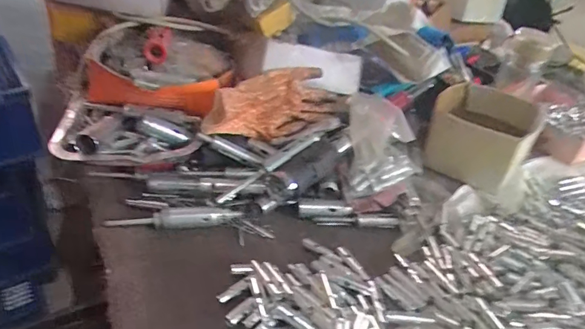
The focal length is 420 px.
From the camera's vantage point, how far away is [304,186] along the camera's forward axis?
1.765 feet

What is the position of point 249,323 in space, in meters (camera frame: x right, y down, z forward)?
(-0.042, 0.154, 0.406)

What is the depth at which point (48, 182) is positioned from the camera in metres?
1.23

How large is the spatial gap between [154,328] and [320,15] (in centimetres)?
49.5

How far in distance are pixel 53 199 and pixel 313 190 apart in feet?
3.54

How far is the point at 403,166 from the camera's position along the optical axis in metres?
0.57

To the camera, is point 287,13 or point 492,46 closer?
point 287,13

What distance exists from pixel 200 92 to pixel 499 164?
0.44m

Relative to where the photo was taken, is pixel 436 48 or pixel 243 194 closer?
pixel 243 194

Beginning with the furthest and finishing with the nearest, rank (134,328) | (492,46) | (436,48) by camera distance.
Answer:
1. (492,46)
2. (436,48)
3. (134,328)

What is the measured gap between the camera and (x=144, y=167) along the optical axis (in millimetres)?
546

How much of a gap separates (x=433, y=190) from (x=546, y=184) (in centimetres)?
21.9

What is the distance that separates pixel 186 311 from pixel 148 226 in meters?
0.12

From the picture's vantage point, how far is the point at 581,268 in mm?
453

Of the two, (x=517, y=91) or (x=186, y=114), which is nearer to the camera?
(x=186, y=114)

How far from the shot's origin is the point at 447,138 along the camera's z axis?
2.138 ft

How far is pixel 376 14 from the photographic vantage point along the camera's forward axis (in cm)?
67.5

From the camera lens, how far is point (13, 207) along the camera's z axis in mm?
818

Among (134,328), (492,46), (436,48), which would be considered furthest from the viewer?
(492,46)

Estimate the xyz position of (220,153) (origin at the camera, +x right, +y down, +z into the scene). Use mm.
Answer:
(-95, -14, 554)

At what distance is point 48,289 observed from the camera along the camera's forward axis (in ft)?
3.42

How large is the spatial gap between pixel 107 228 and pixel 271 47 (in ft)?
1.09

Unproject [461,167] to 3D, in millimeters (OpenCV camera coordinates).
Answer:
(263, 4, 655)
